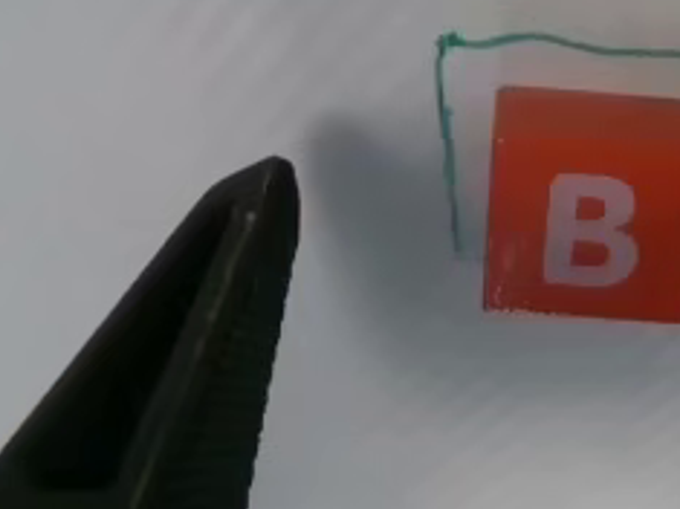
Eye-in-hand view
Need depth of the surface at <461, 108> from the camera. I need it in millimetres. 134
I'd like the distance from the camera to the surface at <513, 56>. I need it in millimetres. 128
How far from the camera would you say the green rectangle at pixel <580, 65> is, in millimetres? 127
What's the range from the camera to the surface at <15, 134>, in millimetres? 150
When you look at this picture and think about how far things are from the camera, which would you say is nearer, the surface at <111, 18> or the surface at <299, 354>? surface at <111, 18>
Which is more close to camera, the surface at <276, 218> or the surface at <337, 174>? surface at <276, 218>
